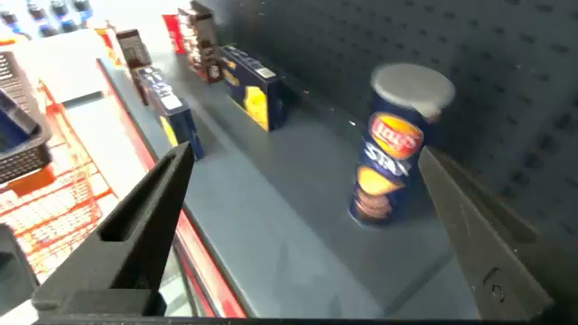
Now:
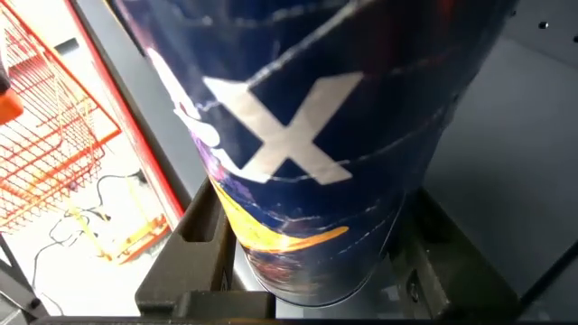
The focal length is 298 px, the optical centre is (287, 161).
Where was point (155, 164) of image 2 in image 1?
[197, 233]
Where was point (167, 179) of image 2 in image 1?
[204, 242]
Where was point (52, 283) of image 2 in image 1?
out of view
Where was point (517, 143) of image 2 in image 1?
[397, 228]
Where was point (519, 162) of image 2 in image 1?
[397, 239]
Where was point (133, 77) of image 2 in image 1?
hidden
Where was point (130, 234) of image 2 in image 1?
hidden
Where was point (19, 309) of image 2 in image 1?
out of view
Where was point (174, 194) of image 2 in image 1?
[209, 251]
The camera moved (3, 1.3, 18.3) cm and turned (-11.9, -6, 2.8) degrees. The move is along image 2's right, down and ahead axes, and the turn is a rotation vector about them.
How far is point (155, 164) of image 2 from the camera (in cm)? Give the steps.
Same point in image 1: (197, 233)
Lens distortion: small
Without the rotation = (197, 233) rotated by (11.9, 6, -2.8) degrees = (234, 172)
Parallax in x = 234 - 155 = 79 px
Pixels from centre = 234 - 287 = -53 px
Depth = (focal length · move right - pixels from centre · move ahead) / parallax = (298 · 3 - (-53) · 18.3) / 79 = (894 - (-969.9)) / 79 = 1863.9 / 79 = 23.6 cm
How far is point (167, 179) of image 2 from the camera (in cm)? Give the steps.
Same point in image 1: (204, 242)
Lens distortion: small
Without the rotation = (204, 242) rotated by (11.9, 6, -2.8) degrees = (241, 180)
Parallax in x = 241 - 167 = 74 px
Pixels from centre = 241 - 287 = -46 px
Depth = (focal length · move right - pixels from centre · move ahead) / parallax = (298 · 3 - (-46) · 18.3) / 74 = (894 - (-841.8)) / 74 = 1735.8 / 74 = 23.5 cm
